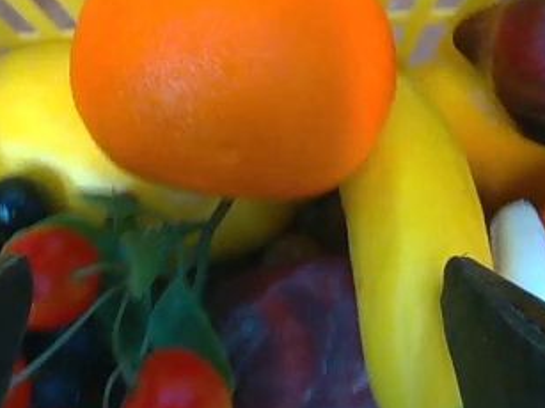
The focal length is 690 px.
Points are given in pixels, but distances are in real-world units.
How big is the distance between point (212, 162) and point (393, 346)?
0.05m

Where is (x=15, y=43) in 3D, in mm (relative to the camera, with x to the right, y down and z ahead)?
(-86, -54, 228)

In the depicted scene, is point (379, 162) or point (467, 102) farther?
point (467, 102)

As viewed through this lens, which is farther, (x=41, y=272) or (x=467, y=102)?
(x=467, y=102)

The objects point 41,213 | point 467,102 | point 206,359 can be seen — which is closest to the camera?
point 206,359

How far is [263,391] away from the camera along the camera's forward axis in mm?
179

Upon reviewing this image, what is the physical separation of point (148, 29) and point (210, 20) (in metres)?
0.01

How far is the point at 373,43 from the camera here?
15.5 centimetres

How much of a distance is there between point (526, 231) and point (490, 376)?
5.9 centimetres

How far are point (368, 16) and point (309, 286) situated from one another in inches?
2.74

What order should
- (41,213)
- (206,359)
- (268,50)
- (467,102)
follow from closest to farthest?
1. (268,50)
2. (206,359)
3. (41,213)
4. (467,102)

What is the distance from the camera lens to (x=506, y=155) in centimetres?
21.2

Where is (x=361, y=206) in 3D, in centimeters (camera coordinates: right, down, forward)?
(2.1, 0.1, 16.5)

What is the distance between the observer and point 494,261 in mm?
168

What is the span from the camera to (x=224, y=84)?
140mm

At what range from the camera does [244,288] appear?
18.5 centimetres

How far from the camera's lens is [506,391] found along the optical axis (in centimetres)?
11.4

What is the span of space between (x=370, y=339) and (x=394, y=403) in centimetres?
1.5

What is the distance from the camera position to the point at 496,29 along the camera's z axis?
0.617ft

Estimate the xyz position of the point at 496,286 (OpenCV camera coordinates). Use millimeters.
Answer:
(40, 15, 125)

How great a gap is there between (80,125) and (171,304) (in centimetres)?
6.9

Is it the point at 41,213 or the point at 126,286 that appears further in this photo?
the point at 41,213

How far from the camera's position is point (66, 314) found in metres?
0.16
